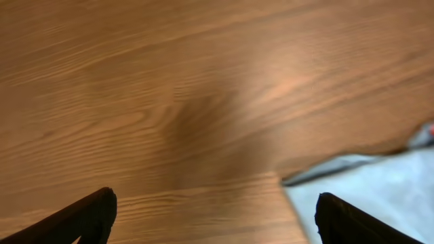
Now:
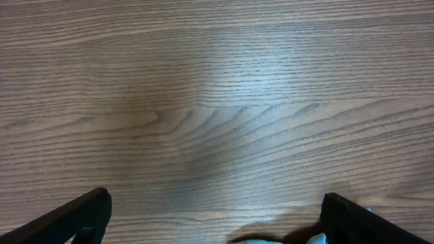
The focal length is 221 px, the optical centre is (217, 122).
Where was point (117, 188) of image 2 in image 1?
[125, 175]
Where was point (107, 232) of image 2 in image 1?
[120, 212]
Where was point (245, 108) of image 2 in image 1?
[211, 97]
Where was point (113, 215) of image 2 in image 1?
[122, 197]
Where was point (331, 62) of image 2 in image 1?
[277, 47]
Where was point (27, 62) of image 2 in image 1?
[50, 88]
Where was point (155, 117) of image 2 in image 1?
[142, 115]
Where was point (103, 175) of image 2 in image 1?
[111, 165]
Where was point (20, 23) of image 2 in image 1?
[43, 62]
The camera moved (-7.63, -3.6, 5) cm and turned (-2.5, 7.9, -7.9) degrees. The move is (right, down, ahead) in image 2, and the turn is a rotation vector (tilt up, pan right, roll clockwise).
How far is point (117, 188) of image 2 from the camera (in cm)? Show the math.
Same point in image 1: (125, 175)
Lens distortion: small
With the camera's turn undone = (125, 175) rotated by (2.5, -7.9, 7.9) degrees = (82, 152)
Shift in y = 152 - 188 = -36 px
Pixels from centre = 152 - 122 = 30 px
Depth = (focal length * move down - pixels from centre * move ahead) / shift = (221 * (-3.6) - 30 * 5) / (-36) = (-795.6 - 150) / (-36) = -945.6 / (-36) = 26.3 cm
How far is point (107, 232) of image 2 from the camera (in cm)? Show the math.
Same point in image 1: (120, 212)
Lens distortion: small
With the camera's turn undone = (120, 212) rotated by (2.5, -7.9, 7.9) degrees = (71, 190)
Shift in y = 190 - 232 = -42 px
Pixels from centre = 190 - 122 = 68 px
Depth = (focal length * move down - pixels from centre * move ahead) / shift = (221 * (-3.6) - 68 * 5) / (-42) = (-795.6 - 340) / (-42) = -1135.6 / (-42) = 27.0 cm
